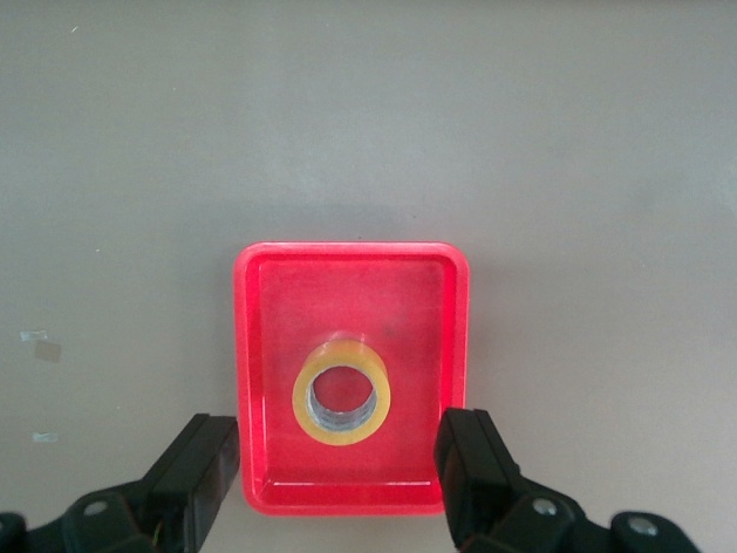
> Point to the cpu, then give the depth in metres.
I can't tell, because I don't see any cpu.
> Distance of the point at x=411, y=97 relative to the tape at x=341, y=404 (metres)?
0.373 metres
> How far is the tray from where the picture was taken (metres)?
0.513 metres
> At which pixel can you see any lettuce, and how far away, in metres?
I can't see the lettuce here.
